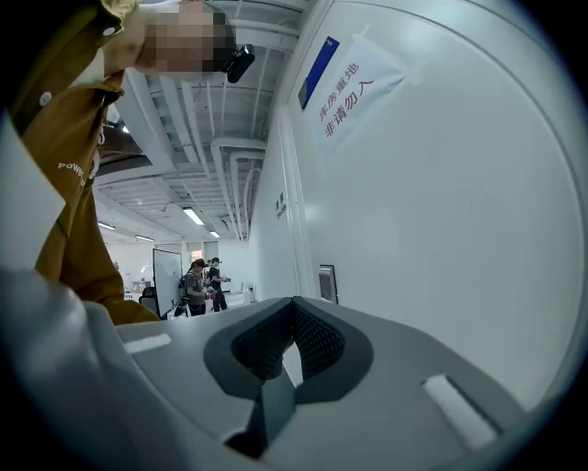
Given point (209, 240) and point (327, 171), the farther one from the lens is point (209, 240).
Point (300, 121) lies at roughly 473 mm from the camera.
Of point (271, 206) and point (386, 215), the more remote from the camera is point (271, 206).
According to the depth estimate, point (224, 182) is 1651 mm from the camera.
